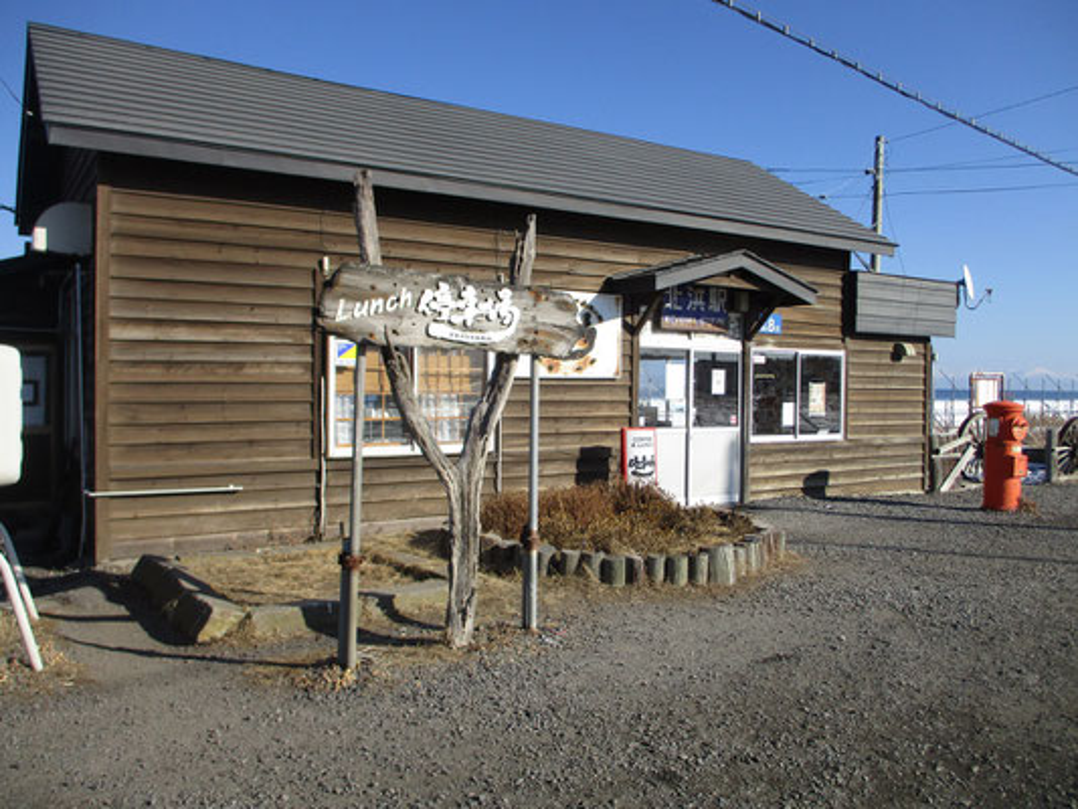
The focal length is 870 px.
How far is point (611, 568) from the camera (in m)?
7.469
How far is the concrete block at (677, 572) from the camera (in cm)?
756.2
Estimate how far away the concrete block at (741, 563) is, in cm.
802.3
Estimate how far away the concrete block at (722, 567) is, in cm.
767.6
